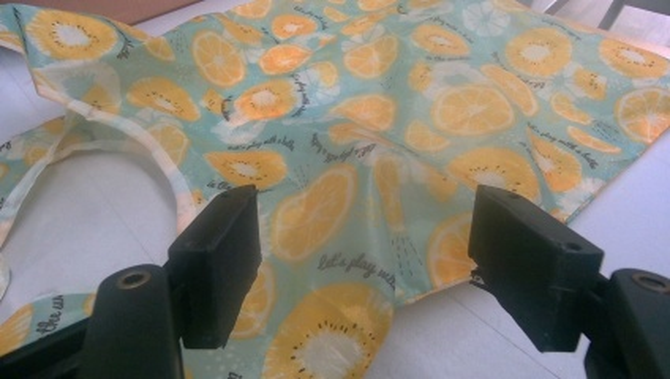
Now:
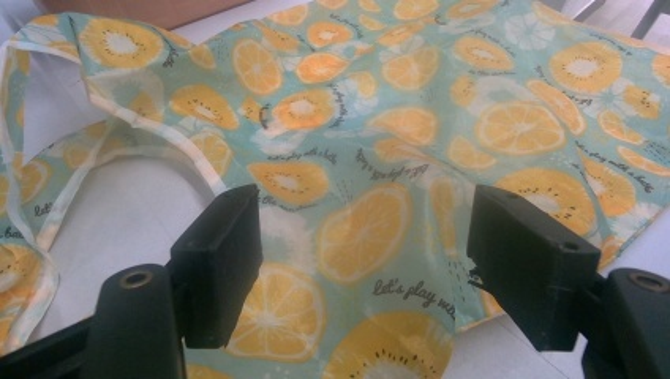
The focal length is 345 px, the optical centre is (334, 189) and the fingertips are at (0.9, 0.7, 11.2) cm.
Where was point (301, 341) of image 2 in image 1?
[250, 319]
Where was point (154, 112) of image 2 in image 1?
[110, 105]
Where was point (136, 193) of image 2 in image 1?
[94, 187]
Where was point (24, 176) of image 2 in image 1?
out of view
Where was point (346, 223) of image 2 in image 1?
[301, 206]
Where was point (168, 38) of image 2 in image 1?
[124, 31]
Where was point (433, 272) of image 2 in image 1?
[374, 244]
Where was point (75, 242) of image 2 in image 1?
[29, 238]
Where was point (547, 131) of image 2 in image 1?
[498, 112]
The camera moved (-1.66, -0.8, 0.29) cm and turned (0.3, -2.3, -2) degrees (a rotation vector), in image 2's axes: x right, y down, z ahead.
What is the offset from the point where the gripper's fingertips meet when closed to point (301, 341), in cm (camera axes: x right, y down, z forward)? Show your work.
Same point in image 1: (250, 319)
Lens distortion: small
Corrected for the turn = (250, 319) rotated by (-0.3, 2.3, 2) degrees = (260, 317)
Disparity in x = 260 - 301 = -41 px
Pixels from centre = 260 - 334 = -74 px
Depth = (focal length · move right - pixels from centre · move ahead) / disparity = (345 · (-1.66) - (-74) · 0.29) / (-41) = (-572.7 - (-21.46)) / (-41) = -551.24 / (-41) = 13.4 cm
Right of the camera = (x - centre x) · depth / focal length = (301 - 334) · 13.4 / 345 = -1.3 cm
Down from the camera = (y - centre y) · depth / focal length = (341 - 189) · 13.4 / 345 = 5.9 cm
From the fingertips = (right, down, depth) - fingertips = (-1.3, 5.9, 13.4) - (0.9, 0.7, 11.2) = (-2.2, 5.2, 2.2) cm
Between the fingers? no
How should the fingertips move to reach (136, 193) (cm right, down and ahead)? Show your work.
Same point in image 1: (94, 187)
Lens distortion: small
Corrected for the turn = (94, 187) rotated by (-0.3, 2.3, 2) degrees = (114, 181)
Disparity in x = 114 - 136 = -22 px
Pixels from centre = 114 - 334 = -220 px
Depth = (focal length · move right - pixels from centre · move ahead) / disparity = (345 · (-1.66) - (-220) · 0.29) / (-22) = (-572.7 - (-63.8)) / (-22) = -508.9 / (-22) = 23.1 cm
Right of the camera = (x - centre x) · depth / focal length = (136 - 334) · 23.1 / 345 = -13.3 cm
Down from the camera = (y - centre y) · depth / focal length = (193 - 189) · 23.1 / 345 = 0.3 cm
From the fingertips = (right, down, depth) - fingertips = (-13.3, 0.3, 23.1) - (0.9, 0.7, 11.2) = (-14.2, -0.4, 11.9) cm
Between the fingers? no
